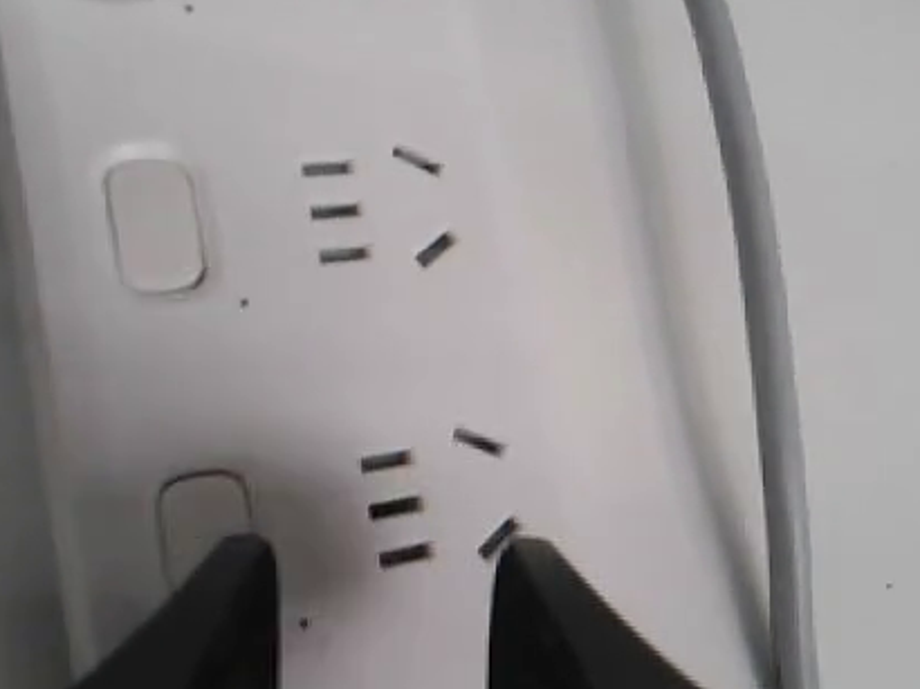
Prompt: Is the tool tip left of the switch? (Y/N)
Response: N

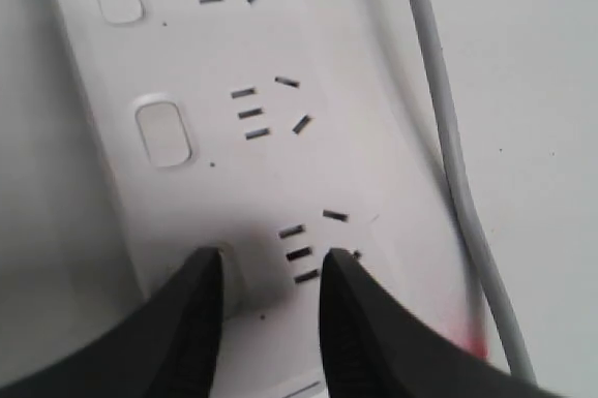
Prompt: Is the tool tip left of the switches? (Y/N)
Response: N

